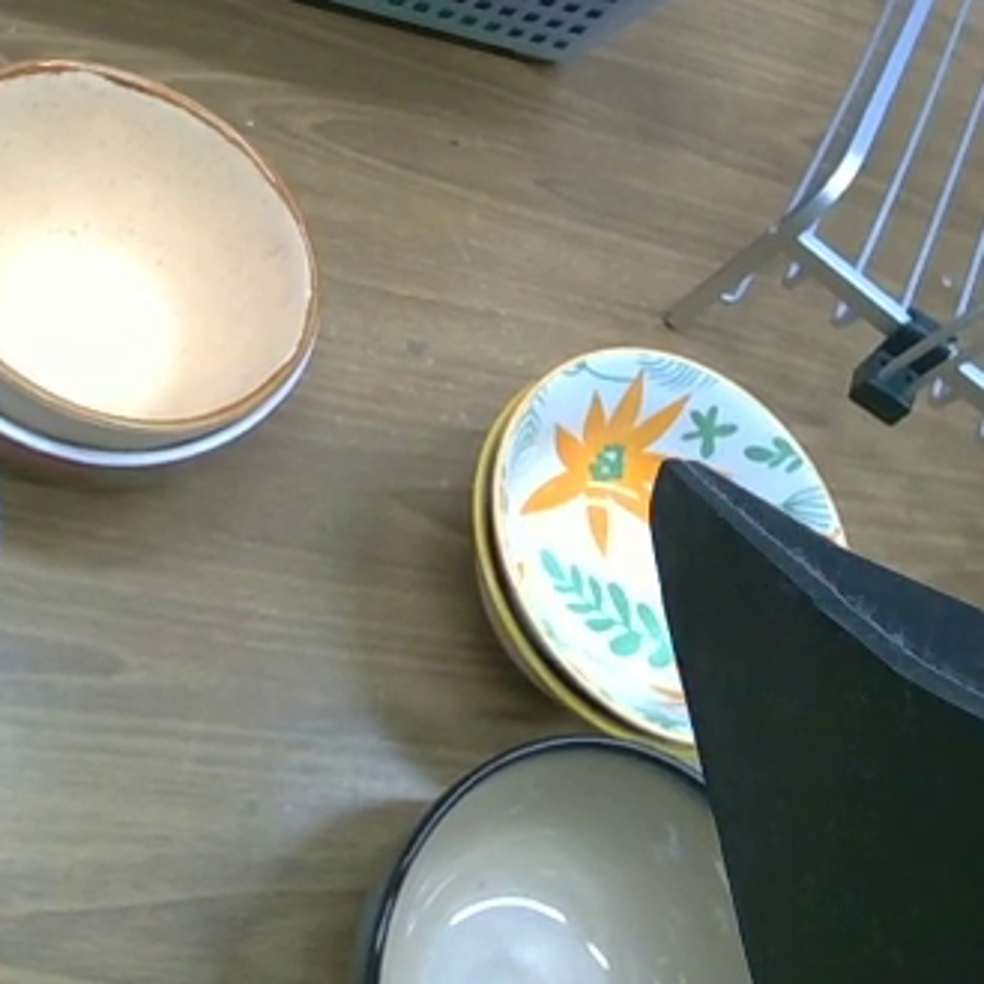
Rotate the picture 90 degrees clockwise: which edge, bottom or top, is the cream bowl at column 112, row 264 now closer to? top
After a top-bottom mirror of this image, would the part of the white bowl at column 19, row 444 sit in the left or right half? left
